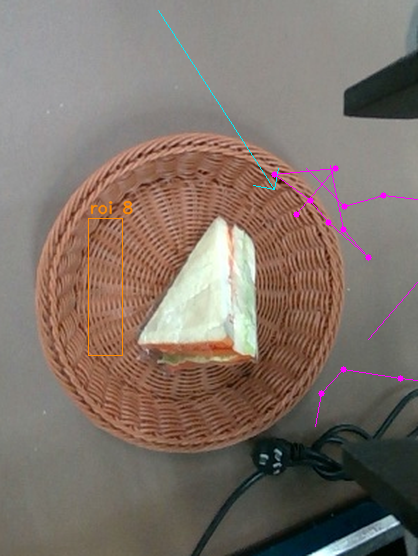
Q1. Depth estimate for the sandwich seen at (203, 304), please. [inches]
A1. 18.4 in

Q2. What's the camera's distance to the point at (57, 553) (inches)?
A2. 21.6 in

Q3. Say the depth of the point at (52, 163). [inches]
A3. 19.8 in

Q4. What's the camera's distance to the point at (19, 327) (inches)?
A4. 20.1 in

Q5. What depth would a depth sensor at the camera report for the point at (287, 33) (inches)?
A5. 22.1 in

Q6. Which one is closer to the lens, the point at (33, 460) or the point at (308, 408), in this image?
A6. The point at (33, 460)

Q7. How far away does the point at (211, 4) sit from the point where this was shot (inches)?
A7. 21.0 in

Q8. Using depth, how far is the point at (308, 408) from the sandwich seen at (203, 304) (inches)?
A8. 8.7 in

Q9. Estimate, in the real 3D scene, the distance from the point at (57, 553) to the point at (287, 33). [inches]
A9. 22.6 in

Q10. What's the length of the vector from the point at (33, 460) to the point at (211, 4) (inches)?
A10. 18.9 in

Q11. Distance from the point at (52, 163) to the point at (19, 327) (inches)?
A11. 6.2 in

